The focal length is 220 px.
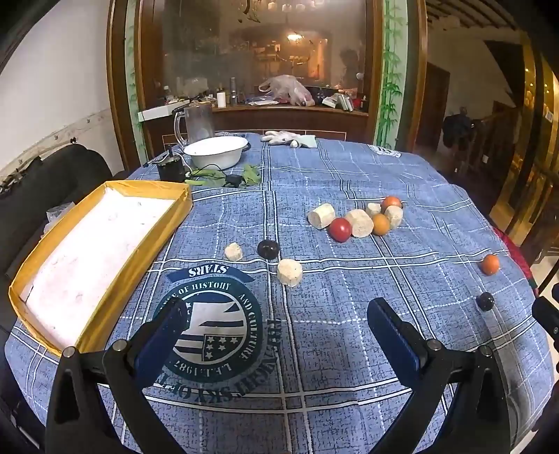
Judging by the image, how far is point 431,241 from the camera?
28.8 cm

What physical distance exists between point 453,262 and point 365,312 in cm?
19.2

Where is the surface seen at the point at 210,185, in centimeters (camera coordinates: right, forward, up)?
(-12.7, 38.5, 9.5)

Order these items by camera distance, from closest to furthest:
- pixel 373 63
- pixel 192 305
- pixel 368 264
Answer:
pixel 192 305
pixel 368 264
pixel 373 63

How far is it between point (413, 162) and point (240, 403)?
2.356 ft

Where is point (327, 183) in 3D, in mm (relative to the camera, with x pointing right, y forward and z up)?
(98, 410, 104)

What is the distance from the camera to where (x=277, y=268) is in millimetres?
231

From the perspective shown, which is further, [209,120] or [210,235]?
[209,120]

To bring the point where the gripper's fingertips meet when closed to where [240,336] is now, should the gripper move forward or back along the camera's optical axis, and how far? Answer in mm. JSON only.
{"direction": "forward", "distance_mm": 53}

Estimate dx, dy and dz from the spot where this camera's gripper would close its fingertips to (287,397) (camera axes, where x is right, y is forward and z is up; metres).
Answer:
(0.008, 0.008, -0.095)

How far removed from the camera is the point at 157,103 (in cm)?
93.7

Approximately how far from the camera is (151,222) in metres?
0.311

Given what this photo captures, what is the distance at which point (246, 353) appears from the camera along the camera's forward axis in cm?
17.0

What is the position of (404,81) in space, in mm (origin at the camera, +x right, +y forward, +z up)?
(693, 792, 847)

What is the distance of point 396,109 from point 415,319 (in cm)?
119.5

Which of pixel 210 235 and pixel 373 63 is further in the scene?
pixel 373 63

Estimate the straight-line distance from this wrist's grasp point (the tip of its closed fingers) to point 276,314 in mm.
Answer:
82

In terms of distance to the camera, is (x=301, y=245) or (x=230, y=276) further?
(x=301, y=245)

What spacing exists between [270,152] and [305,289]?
43.4 centimetres

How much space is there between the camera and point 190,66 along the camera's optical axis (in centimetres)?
88.3

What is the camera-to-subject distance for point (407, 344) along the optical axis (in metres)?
0.063

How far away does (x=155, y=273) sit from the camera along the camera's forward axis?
23.6 centimetres

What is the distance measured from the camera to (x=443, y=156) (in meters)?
3.010

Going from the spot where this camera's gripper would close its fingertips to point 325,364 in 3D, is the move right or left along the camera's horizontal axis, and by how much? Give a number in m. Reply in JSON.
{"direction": "right", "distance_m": 0.041}

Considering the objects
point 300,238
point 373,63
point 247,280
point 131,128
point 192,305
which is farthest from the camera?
point 131,128

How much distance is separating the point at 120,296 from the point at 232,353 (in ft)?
0.447

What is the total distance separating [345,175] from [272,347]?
0.393 metres
